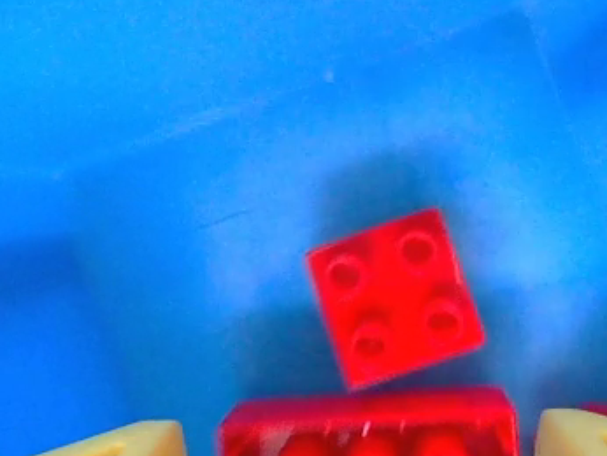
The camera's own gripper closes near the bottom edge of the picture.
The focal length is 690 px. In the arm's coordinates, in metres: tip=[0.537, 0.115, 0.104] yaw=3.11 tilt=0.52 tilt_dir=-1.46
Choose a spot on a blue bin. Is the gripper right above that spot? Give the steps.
Blue bin: pixel (48, 232)
Spot straight below the gripper: (380, 372)
Gap right in the picture ≈ -0.079 m
Gap up in the picture ≈ 0.032 m
Picture right, in the arm's axes = (cos(yaw), sin(yaw)) = (cos(3.11), sin(3.11)) = (-1.000, 0.032)
Picture up, in the arm's axes = (-sin(yaw), cos(yaw)) = (-0.032, -1.000)
Move = gap right × picture right + gap up × picture up = -0.079 × (-1.000, 0.032) + 0.032 × (-0.032, -1.000) = (0.078, -0.035) m
Goal = tip + move = (0.537, 0.115) + (0.078, -0.035) = (0.615, 0.080) m
Length of the move = √(0.078² + (-0.035)²) = 0.085 m
Lined up (within 0.02 m)? 0.085 ≥ 0.02, so no
